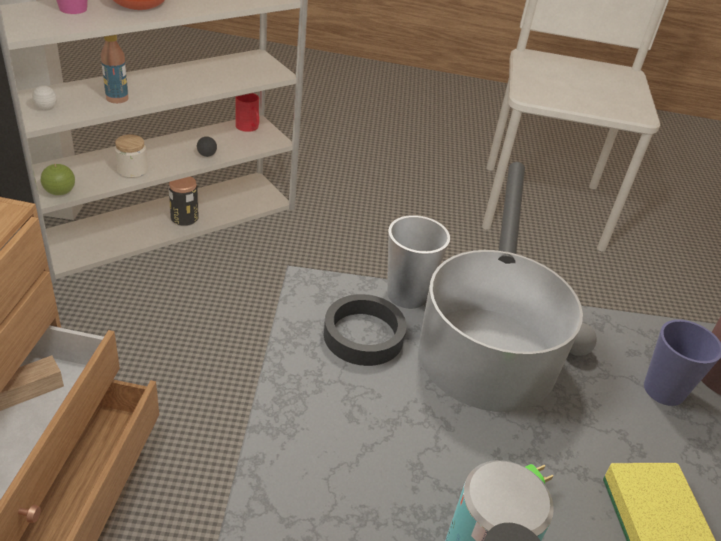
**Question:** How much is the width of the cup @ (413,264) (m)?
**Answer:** 0.063

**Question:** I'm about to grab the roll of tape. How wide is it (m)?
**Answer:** 0.093

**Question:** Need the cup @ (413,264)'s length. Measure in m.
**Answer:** 0.113

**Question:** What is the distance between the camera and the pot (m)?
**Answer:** 0.927

